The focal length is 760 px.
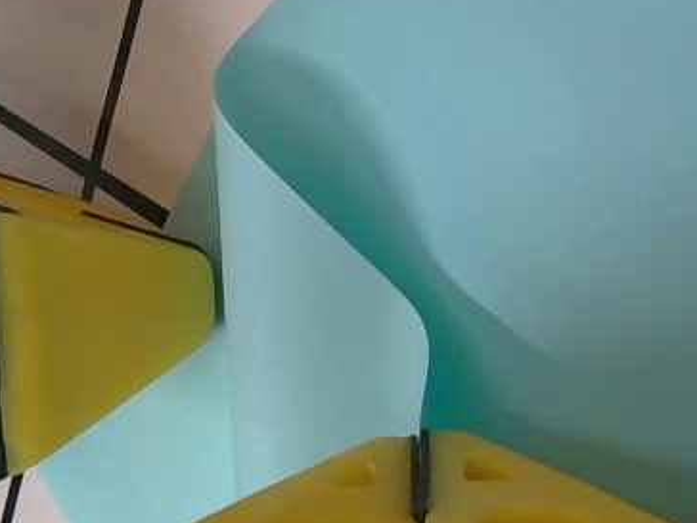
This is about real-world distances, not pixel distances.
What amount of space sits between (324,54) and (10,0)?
9.9 centimetres

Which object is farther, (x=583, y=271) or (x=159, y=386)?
(x=159, y=386)

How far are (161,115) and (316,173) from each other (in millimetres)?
41

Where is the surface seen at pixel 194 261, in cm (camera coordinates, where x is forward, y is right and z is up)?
(12.7, -2.5, 0.0)

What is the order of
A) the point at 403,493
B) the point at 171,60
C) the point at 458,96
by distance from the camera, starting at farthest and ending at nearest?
the point at 171,60 → the point at 458,96 → the point at 403,493

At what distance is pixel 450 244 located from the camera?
0.105 metres

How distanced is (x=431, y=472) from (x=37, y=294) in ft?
0.190

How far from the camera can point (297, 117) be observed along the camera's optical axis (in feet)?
0.399

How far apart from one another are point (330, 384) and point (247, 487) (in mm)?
23

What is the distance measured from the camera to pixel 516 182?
0.098 meters

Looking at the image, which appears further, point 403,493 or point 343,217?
point 343,217

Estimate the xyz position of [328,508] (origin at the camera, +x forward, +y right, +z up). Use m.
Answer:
(0.074, -0.002, -0.023)

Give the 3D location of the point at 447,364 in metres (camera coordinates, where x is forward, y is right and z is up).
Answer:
(0.106, 0.014, -0.014)

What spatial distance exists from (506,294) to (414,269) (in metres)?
0.015

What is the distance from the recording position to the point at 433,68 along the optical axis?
0.105 meters

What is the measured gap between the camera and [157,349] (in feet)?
0.400

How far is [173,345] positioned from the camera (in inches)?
4.91

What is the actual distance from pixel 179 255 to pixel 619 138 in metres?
0.071

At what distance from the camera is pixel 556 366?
0.314 ft

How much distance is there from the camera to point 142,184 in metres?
0.147

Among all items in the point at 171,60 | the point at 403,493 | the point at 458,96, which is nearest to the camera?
the point at 403,493

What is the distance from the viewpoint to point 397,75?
0.358ft

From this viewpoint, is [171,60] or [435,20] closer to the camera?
[435,20]
